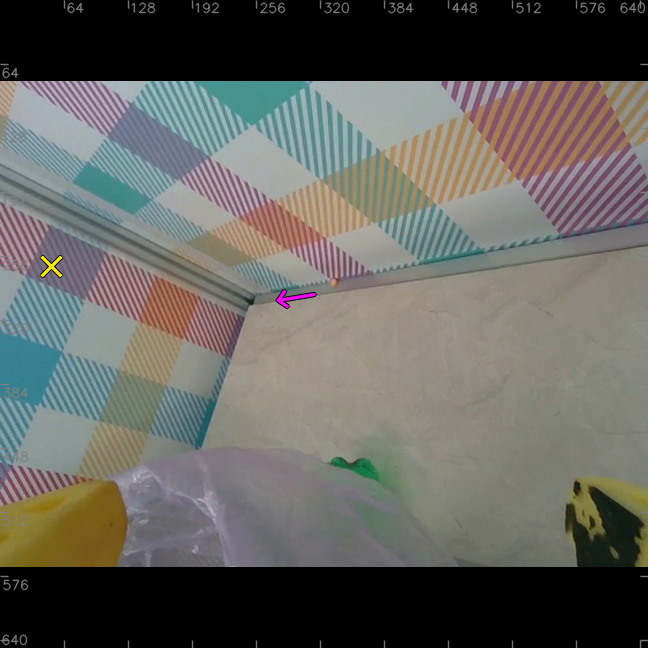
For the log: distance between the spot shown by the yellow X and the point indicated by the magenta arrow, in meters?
0.359

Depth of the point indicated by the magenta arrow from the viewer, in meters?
0.817

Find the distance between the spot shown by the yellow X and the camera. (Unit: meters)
0.708

